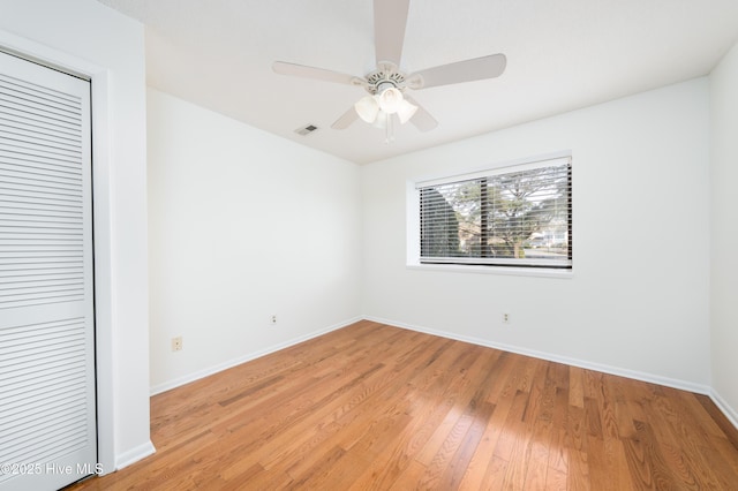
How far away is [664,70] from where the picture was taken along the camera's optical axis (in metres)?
1.91

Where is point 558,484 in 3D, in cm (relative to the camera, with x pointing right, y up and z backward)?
(93, -117, -129)

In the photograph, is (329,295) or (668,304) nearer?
(668,304)

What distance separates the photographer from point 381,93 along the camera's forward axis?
1.37 metres

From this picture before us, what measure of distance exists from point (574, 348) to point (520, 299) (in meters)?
0.61

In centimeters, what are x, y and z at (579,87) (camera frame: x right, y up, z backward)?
(167, 125, -209)

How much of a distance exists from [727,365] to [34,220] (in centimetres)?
411

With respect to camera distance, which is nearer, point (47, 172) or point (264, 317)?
point (47, 172)

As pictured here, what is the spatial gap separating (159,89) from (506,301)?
3.75 m

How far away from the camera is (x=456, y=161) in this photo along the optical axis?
321 cm

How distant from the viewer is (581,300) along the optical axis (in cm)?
247

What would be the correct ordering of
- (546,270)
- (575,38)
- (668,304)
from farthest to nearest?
(546,270), (668,304), (575,38)

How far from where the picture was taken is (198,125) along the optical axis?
2367mm

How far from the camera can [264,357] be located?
2758mm

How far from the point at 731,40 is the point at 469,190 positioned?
2045mm

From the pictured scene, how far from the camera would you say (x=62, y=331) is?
4.23 feet

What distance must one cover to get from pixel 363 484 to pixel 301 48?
2480mm

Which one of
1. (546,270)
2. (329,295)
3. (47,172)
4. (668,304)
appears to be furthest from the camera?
(329,295)

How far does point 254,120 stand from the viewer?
103 inches

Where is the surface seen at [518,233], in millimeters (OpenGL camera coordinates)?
(1672, 136, -2961)

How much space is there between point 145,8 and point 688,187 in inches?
150

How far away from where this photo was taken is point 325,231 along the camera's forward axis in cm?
359

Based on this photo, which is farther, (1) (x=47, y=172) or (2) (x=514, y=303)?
(2) (x=514, y=303)
